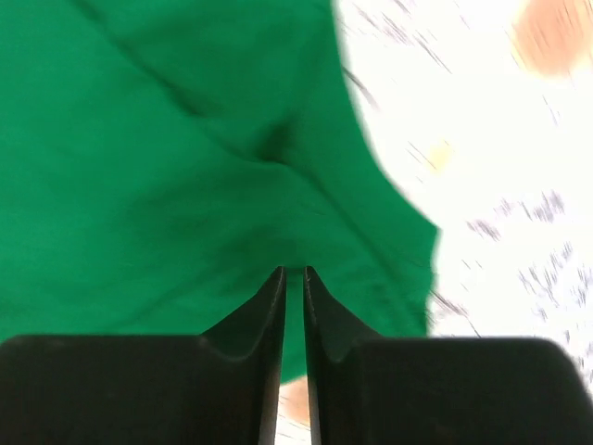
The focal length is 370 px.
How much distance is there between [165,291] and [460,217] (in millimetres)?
139

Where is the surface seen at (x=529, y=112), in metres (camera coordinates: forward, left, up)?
(0.154, -0.100, 0.049)

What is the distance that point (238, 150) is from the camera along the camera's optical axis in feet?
0.480

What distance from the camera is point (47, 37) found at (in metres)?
0.129

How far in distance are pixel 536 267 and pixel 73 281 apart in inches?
8.61

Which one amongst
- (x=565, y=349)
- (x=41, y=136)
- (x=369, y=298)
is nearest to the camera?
(x=41, y=136)

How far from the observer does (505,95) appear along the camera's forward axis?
0.151m

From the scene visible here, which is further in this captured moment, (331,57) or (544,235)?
(544,235)

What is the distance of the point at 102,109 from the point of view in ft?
0.455

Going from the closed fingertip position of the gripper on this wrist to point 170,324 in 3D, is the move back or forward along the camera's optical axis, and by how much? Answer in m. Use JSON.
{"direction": "forward", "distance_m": 0.020}

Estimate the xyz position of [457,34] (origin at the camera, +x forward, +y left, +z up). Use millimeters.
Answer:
(141, -63, 75)

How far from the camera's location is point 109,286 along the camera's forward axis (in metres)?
0.161

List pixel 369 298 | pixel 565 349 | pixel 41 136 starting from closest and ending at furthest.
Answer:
pixel 41 136, pixel 369 298, pixel 565 349

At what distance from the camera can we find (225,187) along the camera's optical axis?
15.1 cm

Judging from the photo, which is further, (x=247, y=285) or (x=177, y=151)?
(x=247, y=285)

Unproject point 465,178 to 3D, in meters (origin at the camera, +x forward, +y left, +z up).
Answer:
(0.161, -0.075, 0.021)

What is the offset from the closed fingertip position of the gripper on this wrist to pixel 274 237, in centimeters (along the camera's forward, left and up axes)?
(1.0, 0.8, 1.4)

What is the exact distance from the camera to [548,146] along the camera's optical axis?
160 millimetres

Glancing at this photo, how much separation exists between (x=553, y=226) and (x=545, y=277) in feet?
0.090

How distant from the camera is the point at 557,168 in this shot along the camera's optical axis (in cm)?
16.3

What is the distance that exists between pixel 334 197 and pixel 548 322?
0.138m

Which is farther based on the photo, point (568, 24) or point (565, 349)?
point (565, 349)

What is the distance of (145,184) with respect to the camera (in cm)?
14.8

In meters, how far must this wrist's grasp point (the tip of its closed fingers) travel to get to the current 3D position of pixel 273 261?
0.016

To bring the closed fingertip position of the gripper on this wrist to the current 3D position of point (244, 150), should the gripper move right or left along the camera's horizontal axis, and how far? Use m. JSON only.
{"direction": "left", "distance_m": 0.020}

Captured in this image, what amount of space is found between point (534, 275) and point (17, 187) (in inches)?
9.34
